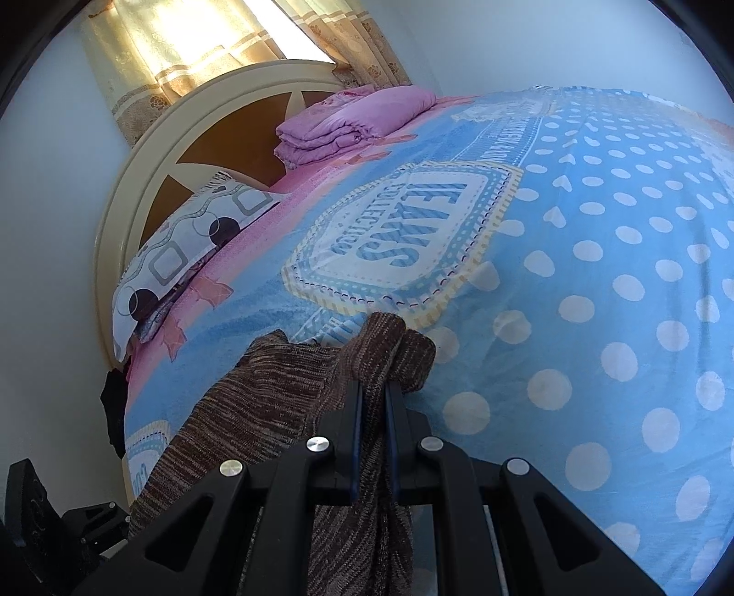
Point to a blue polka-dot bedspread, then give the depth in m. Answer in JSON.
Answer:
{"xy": [596, 274], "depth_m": 0.179}

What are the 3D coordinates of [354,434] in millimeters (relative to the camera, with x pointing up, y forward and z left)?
(-37, 82, 5)

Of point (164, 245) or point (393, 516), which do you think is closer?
point (393, 516)

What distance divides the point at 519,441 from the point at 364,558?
10.9 cm

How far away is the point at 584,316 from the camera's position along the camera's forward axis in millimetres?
166

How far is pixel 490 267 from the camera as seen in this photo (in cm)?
23.2

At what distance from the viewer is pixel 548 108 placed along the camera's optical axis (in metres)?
0.451

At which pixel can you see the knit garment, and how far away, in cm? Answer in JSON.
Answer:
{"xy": [275, 403], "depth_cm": 18.5}

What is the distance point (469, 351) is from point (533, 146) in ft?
1.285

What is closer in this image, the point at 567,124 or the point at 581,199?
the point at 581,199

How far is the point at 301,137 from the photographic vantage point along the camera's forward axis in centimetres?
85.0

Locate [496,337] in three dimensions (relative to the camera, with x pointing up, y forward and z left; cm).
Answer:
(-1.6, 19.0, -9.1)

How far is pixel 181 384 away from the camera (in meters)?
0.318

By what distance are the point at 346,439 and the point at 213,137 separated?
3.713ft

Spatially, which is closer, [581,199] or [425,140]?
[581,199]

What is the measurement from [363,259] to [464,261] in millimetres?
126

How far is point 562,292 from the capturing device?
186mm

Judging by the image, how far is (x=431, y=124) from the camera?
64.3 cm

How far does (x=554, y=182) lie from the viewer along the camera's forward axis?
269mm
